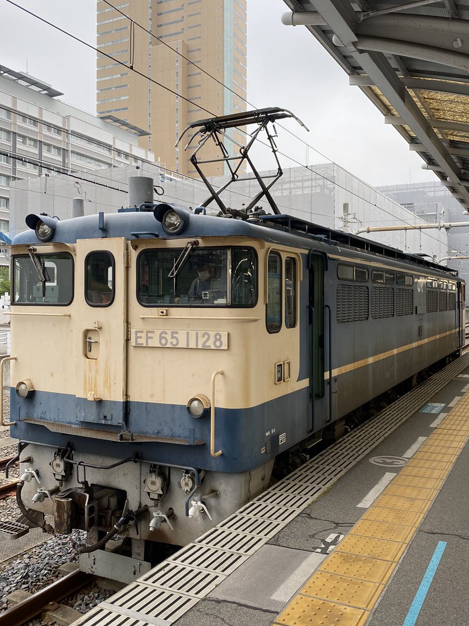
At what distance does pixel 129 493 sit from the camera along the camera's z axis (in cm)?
590

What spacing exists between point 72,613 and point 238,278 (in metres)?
3.49

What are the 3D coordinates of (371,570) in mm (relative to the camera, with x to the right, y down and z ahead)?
(1034, 1936, 4453)

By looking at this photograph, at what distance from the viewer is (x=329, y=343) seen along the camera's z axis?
7623 millimetres

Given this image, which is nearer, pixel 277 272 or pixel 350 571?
pixel 350 571

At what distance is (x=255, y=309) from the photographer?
18.3 feet

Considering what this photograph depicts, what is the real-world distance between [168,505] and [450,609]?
2744 millimetres

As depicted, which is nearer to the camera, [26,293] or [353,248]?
[26,293]

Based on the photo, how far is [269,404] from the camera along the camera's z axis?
5.93m

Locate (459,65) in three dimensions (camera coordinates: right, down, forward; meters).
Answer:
(2.43, -2.67, 6.27)

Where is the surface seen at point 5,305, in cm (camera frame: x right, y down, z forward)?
(-1878, -62, 4785)

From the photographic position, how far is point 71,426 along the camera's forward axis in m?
5.85

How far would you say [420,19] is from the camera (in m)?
6.11

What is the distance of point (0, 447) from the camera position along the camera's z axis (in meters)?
11.1

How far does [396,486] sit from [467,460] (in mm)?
1690

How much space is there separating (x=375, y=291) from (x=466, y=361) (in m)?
11.4

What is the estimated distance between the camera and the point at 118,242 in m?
5.79

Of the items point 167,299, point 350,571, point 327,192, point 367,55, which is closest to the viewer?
point 350,571

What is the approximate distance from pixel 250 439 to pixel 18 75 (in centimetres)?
7778

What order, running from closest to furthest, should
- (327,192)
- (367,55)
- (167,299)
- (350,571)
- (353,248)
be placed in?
1. (350,571)
2. (167,299)
3. (367,55)
4. (353,248)
5. (327,192)

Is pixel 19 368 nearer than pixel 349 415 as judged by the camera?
Yes

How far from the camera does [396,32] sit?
253 inches

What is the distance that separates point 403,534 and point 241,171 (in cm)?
6225
